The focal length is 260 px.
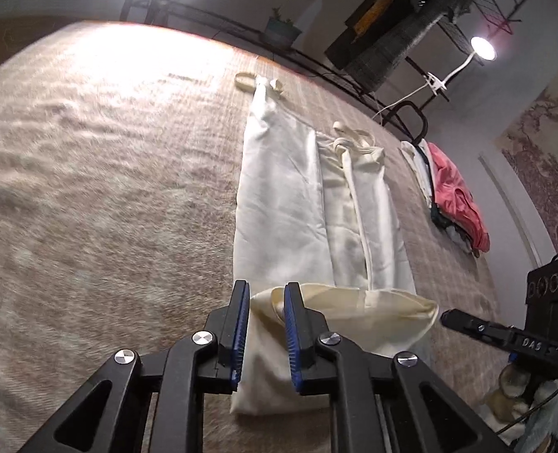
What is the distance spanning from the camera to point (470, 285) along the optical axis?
0.40 metres

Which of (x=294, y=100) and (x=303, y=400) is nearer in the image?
(x=303, y=400)

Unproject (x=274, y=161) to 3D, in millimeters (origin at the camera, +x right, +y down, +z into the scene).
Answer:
(-4, -63, 243)

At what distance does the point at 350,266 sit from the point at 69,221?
0.745ft

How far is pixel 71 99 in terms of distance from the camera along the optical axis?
17.0 centimetres

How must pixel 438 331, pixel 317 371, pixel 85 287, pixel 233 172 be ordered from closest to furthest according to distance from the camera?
pixel 317 371 < pixel 85 287 < pixel 233 172 < pixel 438 331

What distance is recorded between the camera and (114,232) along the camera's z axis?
0.14 meters

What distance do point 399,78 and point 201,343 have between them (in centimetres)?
180.2

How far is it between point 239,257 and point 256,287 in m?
0.02

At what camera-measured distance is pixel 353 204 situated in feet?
0.92

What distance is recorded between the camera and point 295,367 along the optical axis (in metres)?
0.07

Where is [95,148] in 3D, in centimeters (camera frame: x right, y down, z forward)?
(-14.9, -6.4, 16.1)

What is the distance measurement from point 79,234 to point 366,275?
9.40 inches

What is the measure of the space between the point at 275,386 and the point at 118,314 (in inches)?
3.93

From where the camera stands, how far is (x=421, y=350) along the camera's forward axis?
207 millimetres

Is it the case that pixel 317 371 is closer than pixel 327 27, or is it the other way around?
pixel 317 371

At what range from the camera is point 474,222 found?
441 millimetres

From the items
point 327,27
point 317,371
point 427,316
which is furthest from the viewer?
point 327,27

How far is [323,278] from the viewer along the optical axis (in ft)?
0.65

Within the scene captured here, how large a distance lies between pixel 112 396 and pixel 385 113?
5.426 ft

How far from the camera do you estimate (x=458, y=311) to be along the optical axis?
193 mm

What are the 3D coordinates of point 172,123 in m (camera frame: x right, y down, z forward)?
(-0.102, -0.100, 0.217)

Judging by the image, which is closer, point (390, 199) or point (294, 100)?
point (390, 199)
